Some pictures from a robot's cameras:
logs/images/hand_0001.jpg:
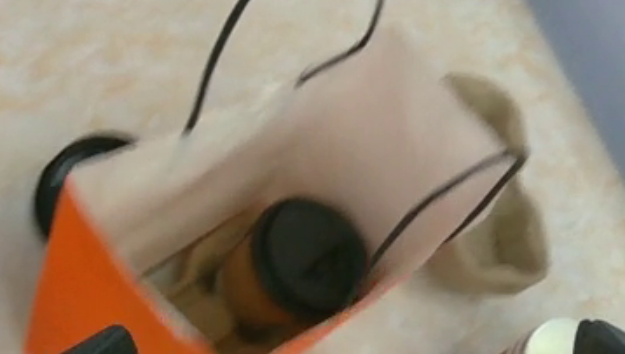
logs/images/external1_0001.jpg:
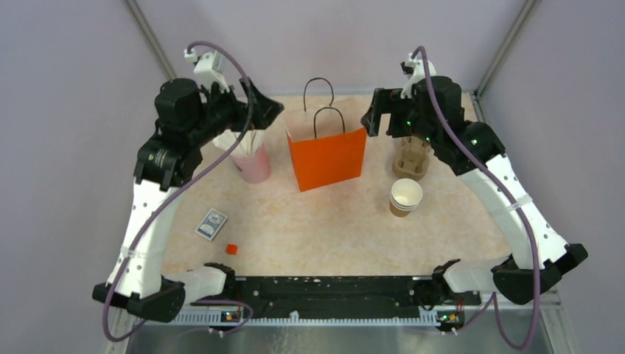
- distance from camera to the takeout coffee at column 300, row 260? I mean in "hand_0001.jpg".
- 50.5 cm.
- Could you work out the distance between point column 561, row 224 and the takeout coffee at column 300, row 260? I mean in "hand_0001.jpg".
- 40.7 cm.
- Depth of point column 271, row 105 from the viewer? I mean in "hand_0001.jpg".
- 40.1 cm.
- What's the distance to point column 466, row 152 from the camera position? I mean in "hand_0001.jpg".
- 42.9 cm.
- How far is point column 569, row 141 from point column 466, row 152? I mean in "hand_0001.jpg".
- 49.2 cm.
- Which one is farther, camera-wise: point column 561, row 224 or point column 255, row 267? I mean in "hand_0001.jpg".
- Point column 561, row 224.
